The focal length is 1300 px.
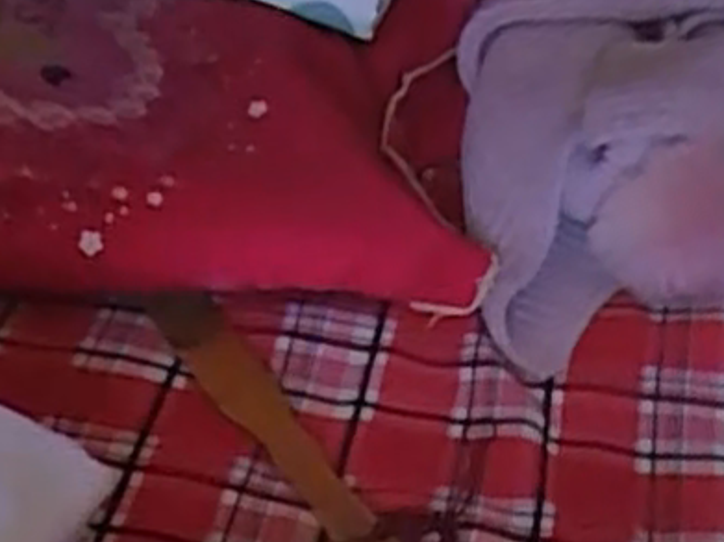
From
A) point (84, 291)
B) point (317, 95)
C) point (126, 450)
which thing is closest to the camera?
point (126, 450)

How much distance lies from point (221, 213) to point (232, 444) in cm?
12.7

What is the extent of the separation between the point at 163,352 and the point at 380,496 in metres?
0.157

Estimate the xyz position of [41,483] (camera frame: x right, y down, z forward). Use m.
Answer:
(-0.143, 0.095, 0.610)

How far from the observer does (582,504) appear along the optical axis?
66.0 centimetres

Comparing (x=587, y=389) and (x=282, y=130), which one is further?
(x=282, y=130)

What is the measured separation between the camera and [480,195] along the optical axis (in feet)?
2.689

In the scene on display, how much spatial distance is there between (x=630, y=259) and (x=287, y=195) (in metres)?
0.203

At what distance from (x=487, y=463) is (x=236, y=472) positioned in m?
0.130

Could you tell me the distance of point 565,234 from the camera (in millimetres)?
762

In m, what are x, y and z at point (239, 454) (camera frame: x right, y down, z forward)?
(-0.063, 0.095, 0.693)

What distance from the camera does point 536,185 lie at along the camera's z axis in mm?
779

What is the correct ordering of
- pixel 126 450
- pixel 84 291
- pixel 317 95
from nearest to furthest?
pixel 126 450 < pixel 84 291 < pixel 317 95

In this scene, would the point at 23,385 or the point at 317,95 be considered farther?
the point at 317,95

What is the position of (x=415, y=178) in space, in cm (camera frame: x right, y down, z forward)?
(3.5, -6.0, 83.9)

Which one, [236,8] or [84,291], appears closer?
[84,291]

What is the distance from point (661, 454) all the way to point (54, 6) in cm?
49.7

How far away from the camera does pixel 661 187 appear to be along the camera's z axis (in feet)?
2.433

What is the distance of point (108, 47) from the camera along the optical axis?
85.2cm

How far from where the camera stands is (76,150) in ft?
2.526

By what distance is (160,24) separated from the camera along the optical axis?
0.858m

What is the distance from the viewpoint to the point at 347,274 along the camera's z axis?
728mm

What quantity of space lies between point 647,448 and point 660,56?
0.930 feet
